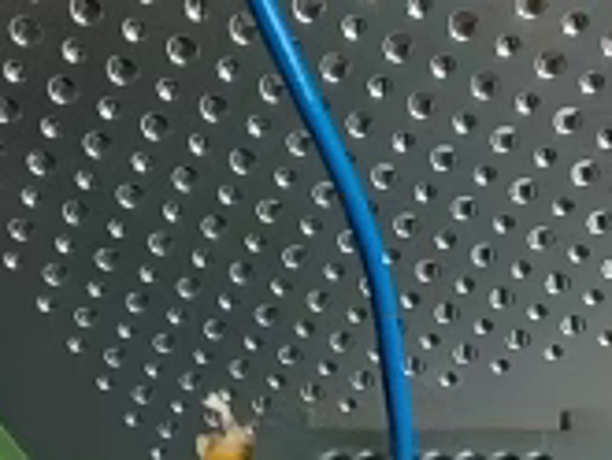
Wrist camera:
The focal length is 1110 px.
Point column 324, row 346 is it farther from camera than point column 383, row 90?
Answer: Yes
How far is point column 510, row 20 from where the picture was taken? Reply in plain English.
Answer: The z-distance from the camera to point column 510, row 20 is 31.9 centimeters.
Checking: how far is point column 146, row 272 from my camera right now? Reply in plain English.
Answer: By my estimate, point column 146, row 272 is 38.9 centimeters from the camera.
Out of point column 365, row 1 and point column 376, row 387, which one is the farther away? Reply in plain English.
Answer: Depth comparison of point column 365, row 1 and point column 376, row 387: the farther is point column 376, row 387.
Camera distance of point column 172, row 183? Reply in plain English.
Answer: From the lens, point column 172, row 183 is about 36.3 centimeters away.
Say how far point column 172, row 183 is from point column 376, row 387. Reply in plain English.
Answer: The segment joining point column 172, row 183 and point column 376, row 387 has a length of 10.8 centimeters.
